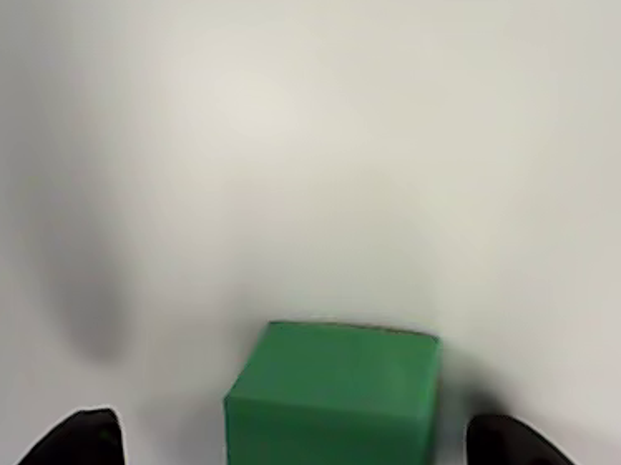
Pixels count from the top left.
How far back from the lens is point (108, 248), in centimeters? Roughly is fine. 10 centimeters
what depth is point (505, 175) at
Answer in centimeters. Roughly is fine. 9 centimeters
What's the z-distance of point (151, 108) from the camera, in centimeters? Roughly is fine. 9 centimeters
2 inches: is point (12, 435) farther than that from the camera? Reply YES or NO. YES
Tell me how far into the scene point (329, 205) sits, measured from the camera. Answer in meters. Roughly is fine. 0.10 meters
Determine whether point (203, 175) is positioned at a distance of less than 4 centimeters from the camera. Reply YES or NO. NO
